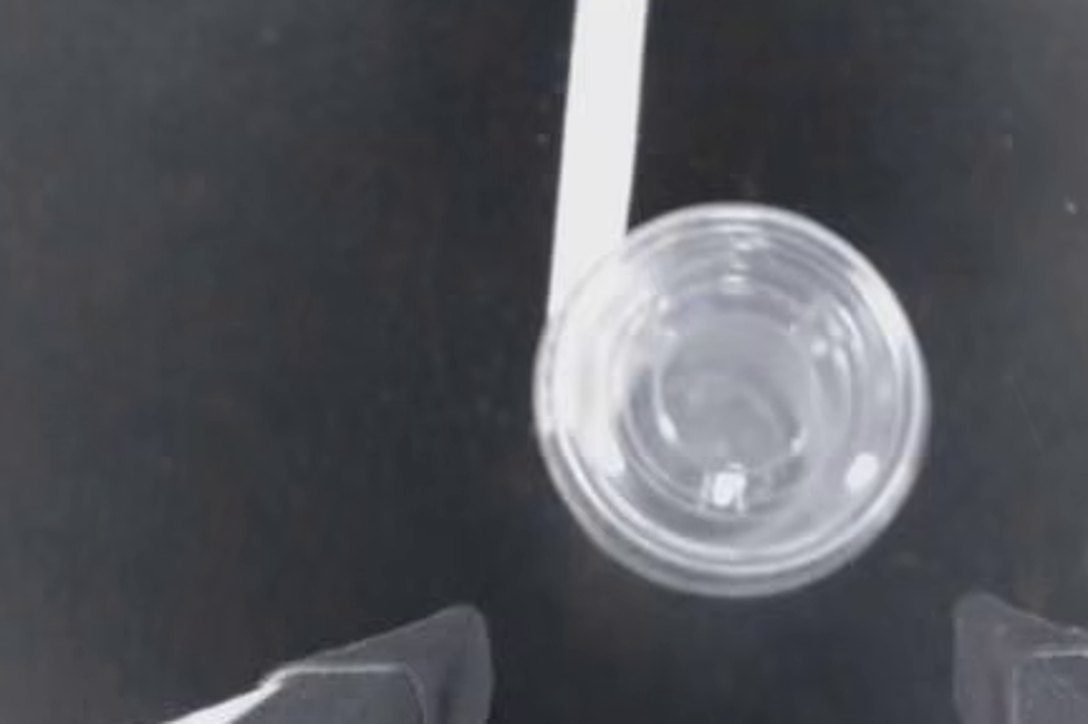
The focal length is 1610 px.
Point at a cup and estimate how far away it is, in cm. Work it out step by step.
Location: (733, 399)
Endpoints: (604, 255), (859, 552)
Size in the image = √((859 - 604)² + (552 - 255)²) = 391 px
Real size ≈ 5.2 cm
Depth = focal length × real size / size in the image = 1610 × 5.2 / 391 = 21.4 cm
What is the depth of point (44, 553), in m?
0.20
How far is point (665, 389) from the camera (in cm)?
21.3
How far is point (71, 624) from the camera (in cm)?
20.4
